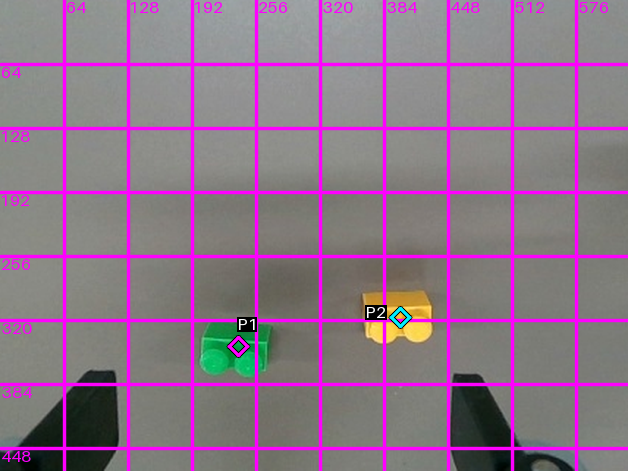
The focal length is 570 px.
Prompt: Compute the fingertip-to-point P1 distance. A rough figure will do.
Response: 0.39 m.

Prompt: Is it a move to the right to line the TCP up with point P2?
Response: Yep.

